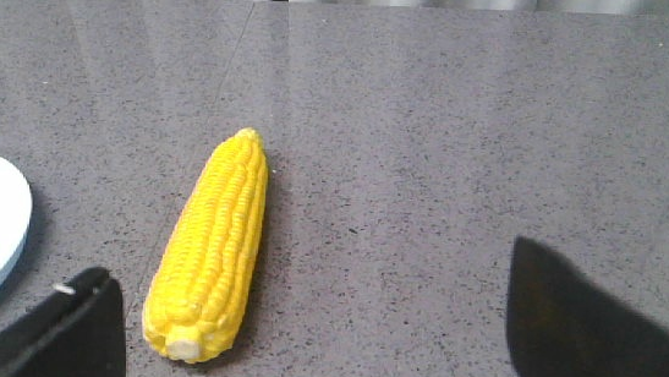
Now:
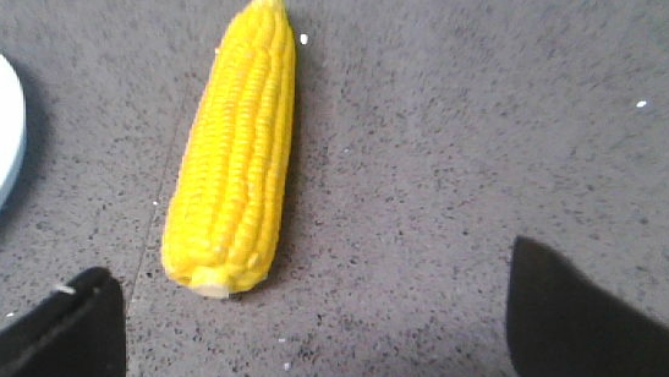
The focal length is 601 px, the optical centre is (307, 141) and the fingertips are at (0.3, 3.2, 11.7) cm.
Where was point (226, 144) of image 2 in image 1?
[207, 228]
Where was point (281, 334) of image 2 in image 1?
out of view
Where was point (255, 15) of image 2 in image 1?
[236, 142]
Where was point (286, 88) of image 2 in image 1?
[259, 197]
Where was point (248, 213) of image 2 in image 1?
[222, 280]
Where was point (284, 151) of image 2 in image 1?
[254, 242]
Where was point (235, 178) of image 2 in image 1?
[212, 253]
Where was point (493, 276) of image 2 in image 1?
[429, 356]
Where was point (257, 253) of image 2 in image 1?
[226, 315]
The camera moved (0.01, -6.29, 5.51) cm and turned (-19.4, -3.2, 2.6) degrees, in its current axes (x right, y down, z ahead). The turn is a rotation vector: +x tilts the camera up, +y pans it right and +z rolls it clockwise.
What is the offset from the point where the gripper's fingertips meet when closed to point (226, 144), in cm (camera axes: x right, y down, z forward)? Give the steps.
In image 1: (207, 228)
Lens distortion: small
With the camera's turn undone = (207, 228) rotated by (19.4, 3.2, -2.6) degrees = (240, 26)
Parallax in y = 26 - 144 = -118 px
Pixels from centre = 26 - 141 = -115 px
Depth = (focal length * move down - pixels from centre * move ahead) / parallax = (601 * (-6.29) - (-115) * 5.51) / (-118) = (-3780.29 - (-633.65)) / (-118) = -3146.64 / (-118) = 26.7 cm
Right of the camera = (x - centre x) * depth / focal length = (226 - 307) * 26.7 / 601 = -3.6 cm
Down from the camera = (y - centre y) * depth / focal length = (144 - 141) * 26.7 / 601 = 0.1 cm
From the fingertips = (right, down, depth) - fingertips = (-3.6, 0.1, 26.7) - (0.3, 3.2, 11.7) = (-3.9, -3.1, 15.0) cm
Between the fingers? no
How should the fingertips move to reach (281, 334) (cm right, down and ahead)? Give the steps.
In image 1: out of view, so can't triangulate
Depth by eye ≈ 26.8 cm
Right of the camera = (x - centre x) * depth / focal length = (281 - 307) * 26.8 / 601 = -1.2 cm
Down from the camera = (y - centre y) * depth / focal length = (334 - 141) * 26.8 / 601 = 8.6 cm
From the fingertips = (right, down, depth) - fingertips = (-1.2, 8.6, 26.8) - (0.3, 3.2, 11.7) = (-1.5, 5.4, 15.1) cm
Between the fingers? no
